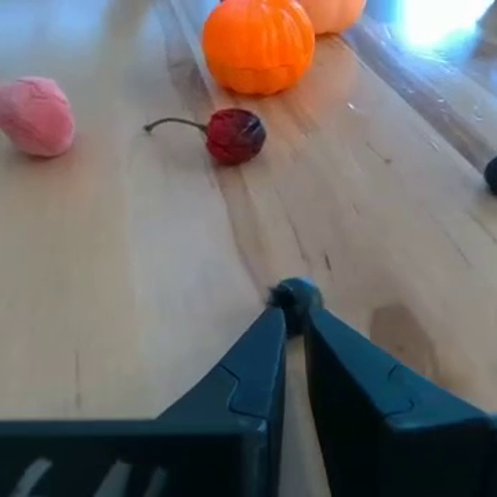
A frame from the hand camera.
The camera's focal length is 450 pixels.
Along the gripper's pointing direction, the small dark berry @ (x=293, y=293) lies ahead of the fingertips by 0.3 inches.
